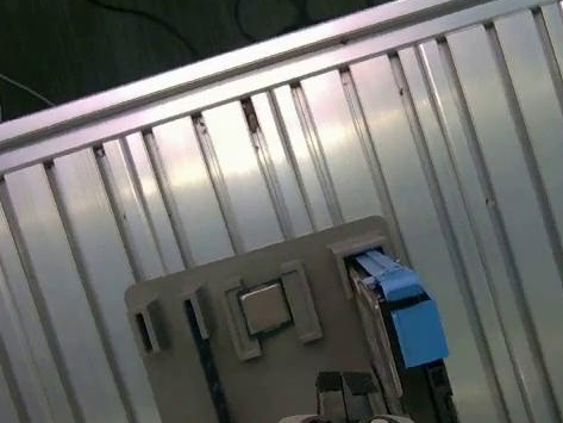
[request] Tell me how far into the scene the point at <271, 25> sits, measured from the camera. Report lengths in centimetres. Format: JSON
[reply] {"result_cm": 119.8}
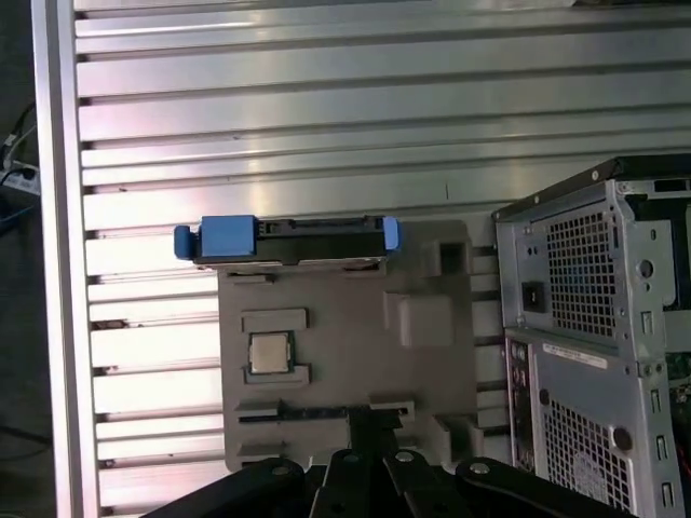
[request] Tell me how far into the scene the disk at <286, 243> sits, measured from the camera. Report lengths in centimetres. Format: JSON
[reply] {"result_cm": 22.2}
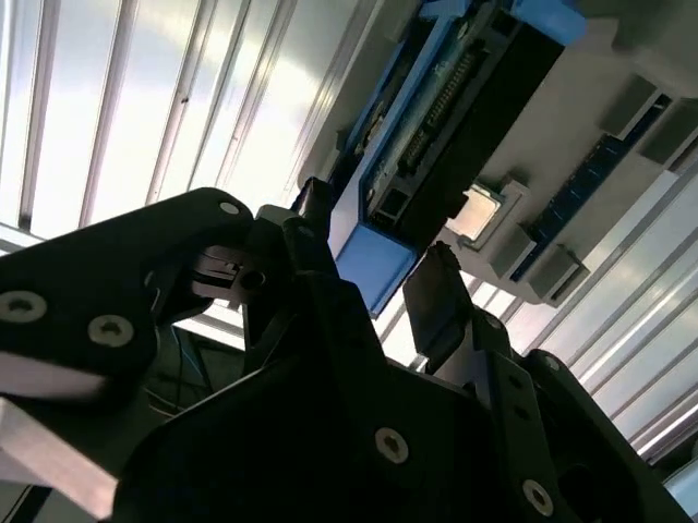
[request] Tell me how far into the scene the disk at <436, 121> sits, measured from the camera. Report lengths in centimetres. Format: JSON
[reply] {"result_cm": 12.2}
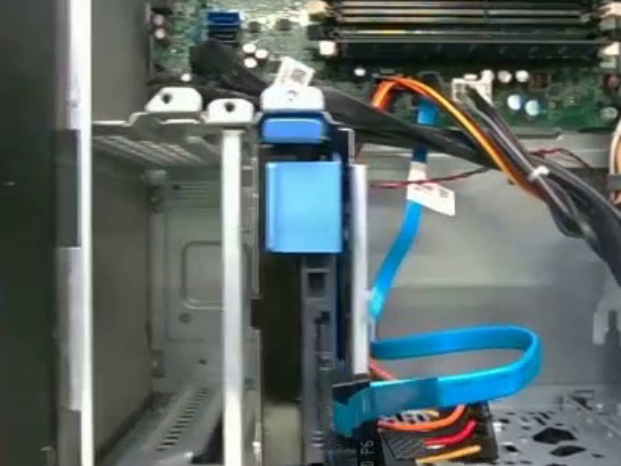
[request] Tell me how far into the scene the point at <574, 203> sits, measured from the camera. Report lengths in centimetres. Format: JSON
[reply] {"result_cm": 26.3}
